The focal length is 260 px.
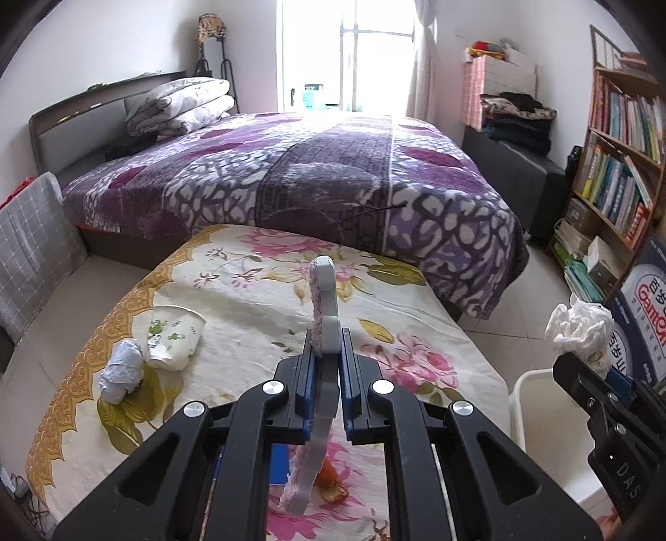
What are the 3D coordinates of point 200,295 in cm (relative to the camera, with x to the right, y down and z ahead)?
(-19.4, 3.0, 35.5)

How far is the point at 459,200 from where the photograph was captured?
0.43 m

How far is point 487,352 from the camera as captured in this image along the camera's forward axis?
57.1 centimetres

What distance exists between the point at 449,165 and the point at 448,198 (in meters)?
0.23

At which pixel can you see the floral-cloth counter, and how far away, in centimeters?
[258, 316], 33.1 centimeters

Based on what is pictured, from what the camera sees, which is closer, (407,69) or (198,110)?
(198,110)

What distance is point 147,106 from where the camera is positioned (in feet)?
3.30

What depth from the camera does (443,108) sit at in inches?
69.26

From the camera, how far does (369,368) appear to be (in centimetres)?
9.0

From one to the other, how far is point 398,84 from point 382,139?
1.74 meters

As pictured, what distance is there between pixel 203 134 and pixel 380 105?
1701 mm

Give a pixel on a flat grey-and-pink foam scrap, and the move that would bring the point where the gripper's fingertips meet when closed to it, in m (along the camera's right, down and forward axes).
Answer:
(324,308), offset (-0.001, -0.021, -0.021)

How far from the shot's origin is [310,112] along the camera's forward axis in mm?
1475

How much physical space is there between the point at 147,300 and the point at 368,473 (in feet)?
1.33

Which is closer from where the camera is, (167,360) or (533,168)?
(167,360)

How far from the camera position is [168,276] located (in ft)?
1.27

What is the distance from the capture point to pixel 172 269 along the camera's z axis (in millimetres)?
402

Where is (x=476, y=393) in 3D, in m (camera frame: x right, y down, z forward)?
(0.179, 0.142, 0.247)
